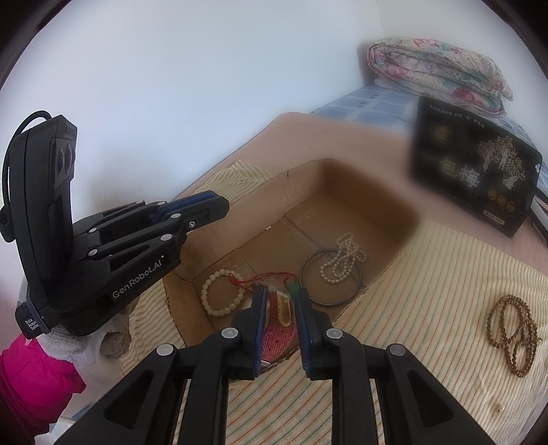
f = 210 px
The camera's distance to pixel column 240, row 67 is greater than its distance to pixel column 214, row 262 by 110 mm.
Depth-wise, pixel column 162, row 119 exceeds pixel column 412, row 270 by 124 mm.
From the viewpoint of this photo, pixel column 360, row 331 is 185 mm away.
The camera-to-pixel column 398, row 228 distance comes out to 221 mm.
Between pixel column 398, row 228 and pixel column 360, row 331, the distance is 127 mm.
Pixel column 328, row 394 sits 154 mm from the camera.
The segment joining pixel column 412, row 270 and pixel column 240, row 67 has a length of 546 mm.
